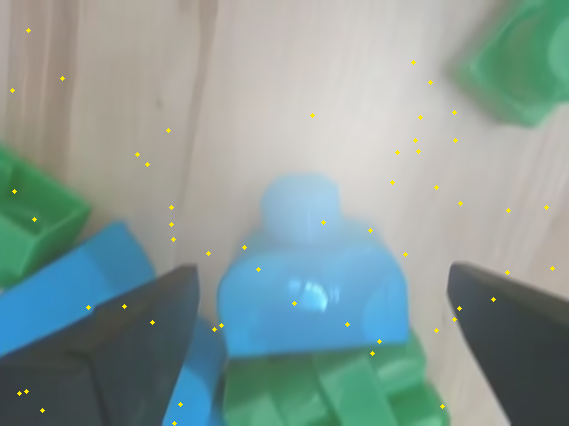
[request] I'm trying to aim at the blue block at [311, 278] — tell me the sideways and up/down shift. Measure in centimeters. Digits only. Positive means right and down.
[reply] (-0.5, -0.1)
